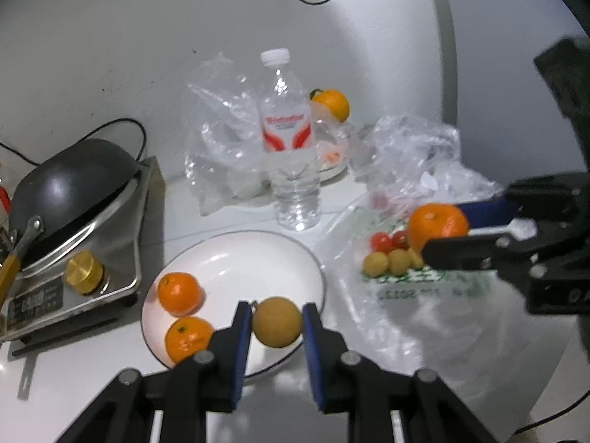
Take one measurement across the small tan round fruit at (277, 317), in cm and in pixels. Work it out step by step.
Real size ≈ 2.4 cm
Edges: (277, 296), (277, 348)
Apparent size = 348 − 296 = 52 px
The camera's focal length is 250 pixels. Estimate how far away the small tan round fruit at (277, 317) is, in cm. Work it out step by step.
Depth = focal length × real size ÷ apparent size = 250 × 2.4 ÷ 52 = 11.5 cm
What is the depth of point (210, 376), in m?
0.071
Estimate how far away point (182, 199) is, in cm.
47.0
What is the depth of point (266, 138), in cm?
26.0
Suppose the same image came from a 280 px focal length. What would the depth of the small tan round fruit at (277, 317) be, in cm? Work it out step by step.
Depth = focal length × real size ÷ apparent size = 280 × 2.4 ÷ 52 = 12.9 cm
